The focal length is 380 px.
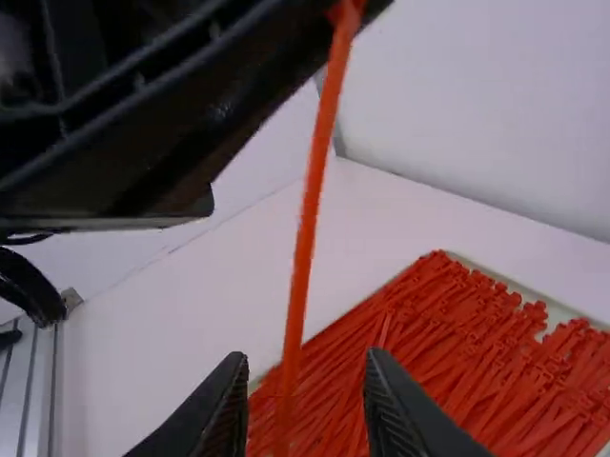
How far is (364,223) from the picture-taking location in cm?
63.2

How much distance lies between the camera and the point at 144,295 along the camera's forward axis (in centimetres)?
65.4

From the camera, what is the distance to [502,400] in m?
0.33

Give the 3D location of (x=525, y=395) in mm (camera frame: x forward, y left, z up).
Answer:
(321, -191, -141)

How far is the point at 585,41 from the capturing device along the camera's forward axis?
1.264 feet

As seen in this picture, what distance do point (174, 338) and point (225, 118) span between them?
0.52 m

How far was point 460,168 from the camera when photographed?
617 mm

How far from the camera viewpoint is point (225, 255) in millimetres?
681

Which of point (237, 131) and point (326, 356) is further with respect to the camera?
point (326, 356)

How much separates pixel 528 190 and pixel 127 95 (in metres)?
0.59

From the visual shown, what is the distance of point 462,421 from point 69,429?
0.46m

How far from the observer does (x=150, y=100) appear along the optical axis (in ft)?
0.20

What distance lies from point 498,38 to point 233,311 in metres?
0.50

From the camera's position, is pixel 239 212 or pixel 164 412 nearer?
pixel 164 412

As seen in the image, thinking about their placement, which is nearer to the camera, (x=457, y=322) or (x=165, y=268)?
(x=457, y=322)

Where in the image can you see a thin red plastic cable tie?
(307, 229)

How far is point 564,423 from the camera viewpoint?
29.6 cm

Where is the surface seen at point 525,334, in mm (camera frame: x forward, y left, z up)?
(376, -222, -103)
